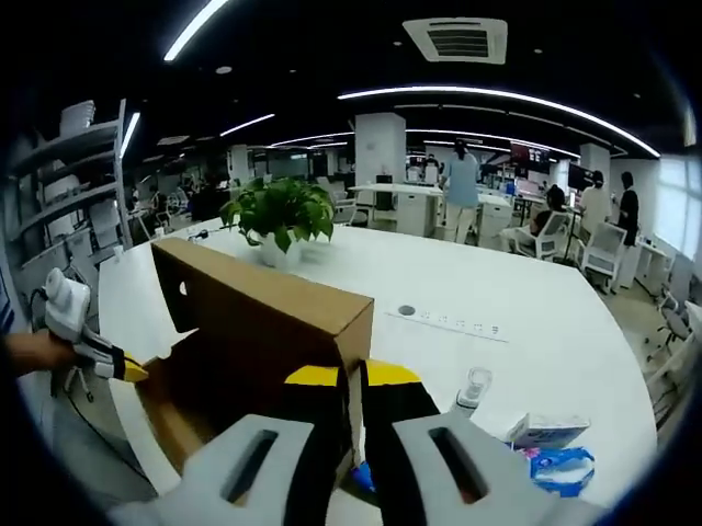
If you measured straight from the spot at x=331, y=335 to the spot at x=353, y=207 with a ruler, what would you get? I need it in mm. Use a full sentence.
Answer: The 3D distance between the spot at x=331, y=335 and the spot at x=353, y=207 comes to 3391 mm.
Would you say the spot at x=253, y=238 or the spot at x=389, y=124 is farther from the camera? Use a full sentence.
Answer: Given the spot at x=253, y=238 and the spot at x=389, y=124, the farther one from the lens is the spot at x=389, y=124.
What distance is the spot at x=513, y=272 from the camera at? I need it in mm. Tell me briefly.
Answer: The depth at the spot at x=513, y=272 is 675 mm.
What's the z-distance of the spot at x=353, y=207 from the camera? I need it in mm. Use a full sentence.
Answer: The photo places the spot at x=353, y=207 at a depth of 3383 mm.
